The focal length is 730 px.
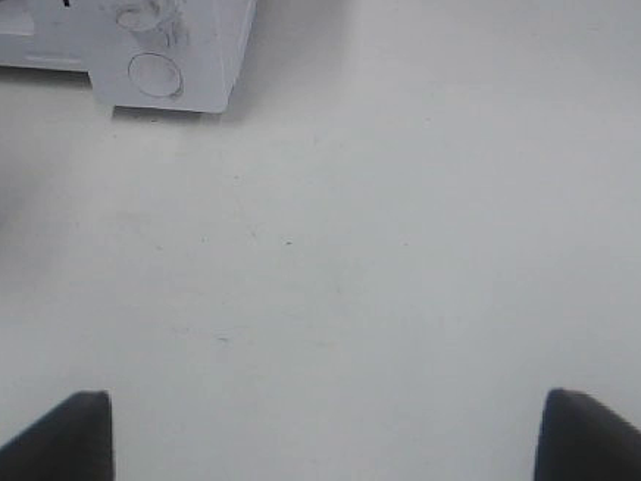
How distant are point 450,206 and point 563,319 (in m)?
0.107

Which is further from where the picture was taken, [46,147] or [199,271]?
[46,147]

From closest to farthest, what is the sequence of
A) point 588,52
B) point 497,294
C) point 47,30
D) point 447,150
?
1. point 497,294
2. point 47,30
3. point 447,150
4. point 588,52

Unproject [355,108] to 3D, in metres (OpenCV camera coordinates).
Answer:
(0.026, -0.100, 0.554)

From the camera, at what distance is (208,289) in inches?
17.36

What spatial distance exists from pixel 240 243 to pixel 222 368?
0.091m

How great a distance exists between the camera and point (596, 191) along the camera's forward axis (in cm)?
50.3

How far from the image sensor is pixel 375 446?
377mm

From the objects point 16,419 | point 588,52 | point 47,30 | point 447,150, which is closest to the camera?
point 16,419

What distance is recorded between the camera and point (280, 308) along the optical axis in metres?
0.433

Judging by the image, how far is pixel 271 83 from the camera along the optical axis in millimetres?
571

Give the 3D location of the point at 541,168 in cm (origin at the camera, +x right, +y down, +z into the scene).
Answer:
(15.6, -5.1, 51.7)

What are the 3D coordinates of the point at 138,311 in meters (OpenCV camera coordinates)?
(-0.106, 0.041, 0.430)

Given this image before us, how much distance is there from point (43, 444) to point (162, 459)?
292mm

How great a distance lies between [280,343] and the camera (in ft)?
1.367

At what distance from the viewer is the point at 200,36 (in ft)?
1.560

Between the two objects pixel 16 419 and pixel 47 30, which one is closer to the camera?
pixel 16 419

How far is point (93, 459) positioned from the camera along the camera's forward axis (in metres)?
0.107

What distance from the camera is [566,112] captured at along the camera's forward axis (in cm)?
55.7

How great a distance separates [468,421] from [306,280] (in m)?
0.127

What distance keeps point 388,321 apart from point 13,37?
0.318 meters

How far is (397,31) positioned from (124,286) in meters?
0.327

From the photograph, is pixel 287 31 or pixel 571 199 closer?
pixel 571 199
